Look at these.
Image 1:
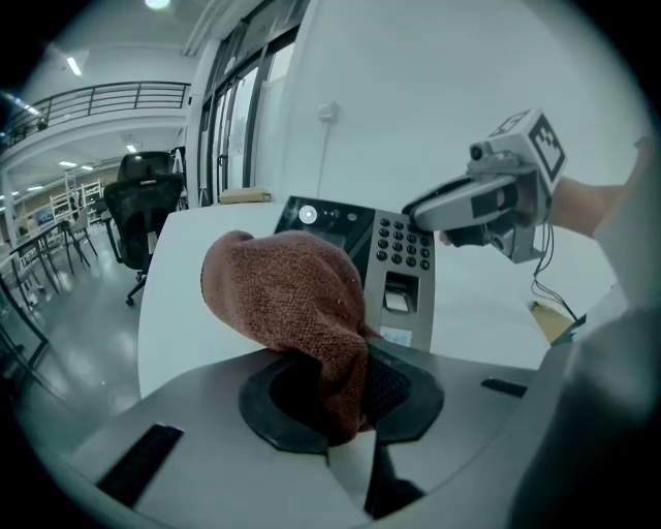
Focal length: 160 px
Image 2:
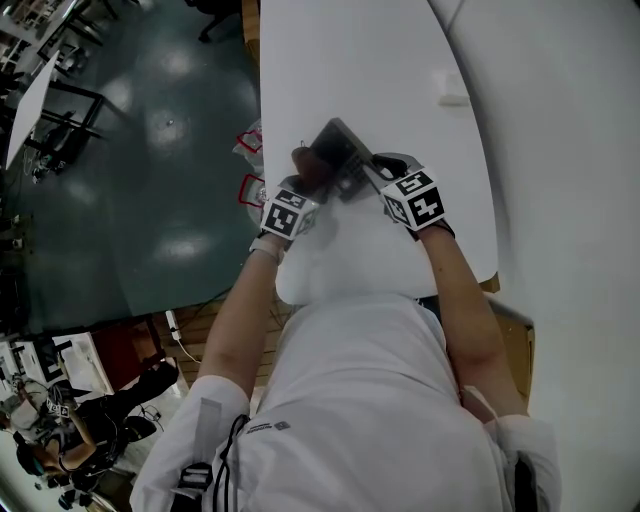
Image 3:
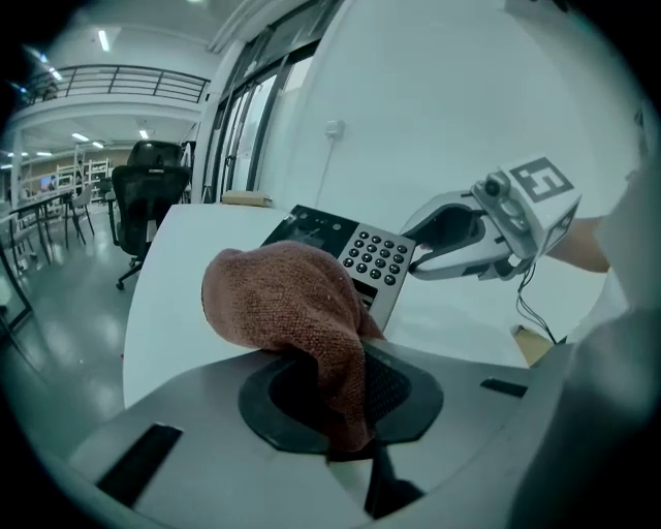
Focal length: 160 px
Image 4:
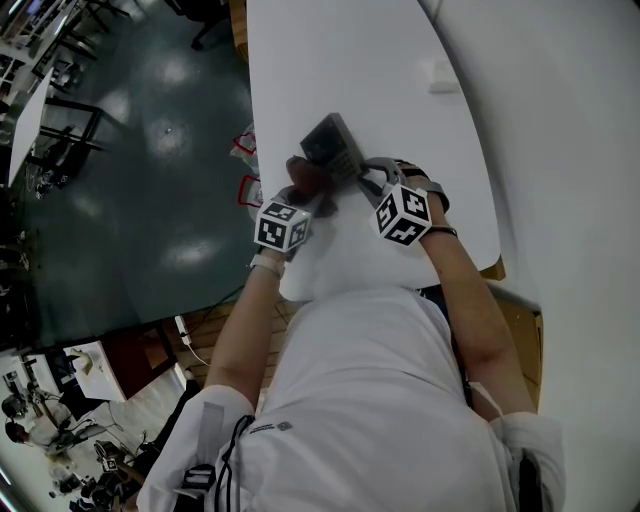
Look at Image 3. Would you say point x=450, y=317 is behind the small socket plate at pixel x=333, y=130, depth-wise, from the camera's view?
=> nope
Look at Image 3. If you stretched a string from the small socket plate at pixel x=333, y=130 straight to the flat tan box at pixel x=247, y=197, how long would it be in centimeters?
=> 60.6
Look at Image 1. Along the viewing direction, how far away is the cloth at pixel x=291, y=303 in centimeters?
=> 7.6
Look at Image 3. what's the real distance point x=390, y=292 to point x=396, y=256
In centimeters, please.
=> 3.6
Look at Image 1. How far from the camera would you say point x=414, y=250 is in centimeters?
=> 12.9
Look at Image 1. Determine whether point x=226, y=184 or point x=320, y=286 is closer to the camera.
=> point x=320, y=286
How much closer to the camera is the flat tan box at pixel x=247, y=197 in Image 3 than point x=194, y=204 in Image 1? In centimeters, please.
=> 203.1
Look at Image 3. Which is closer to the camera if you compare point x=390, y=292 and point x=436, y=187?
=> point x=390, y=292
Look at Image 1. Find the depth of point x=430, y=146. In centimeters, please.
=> 41.7
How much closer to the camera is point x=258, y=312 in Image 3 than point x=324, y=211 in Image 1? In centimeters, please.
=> 8.4
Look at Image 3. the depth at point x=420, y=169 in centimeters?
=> 48.7
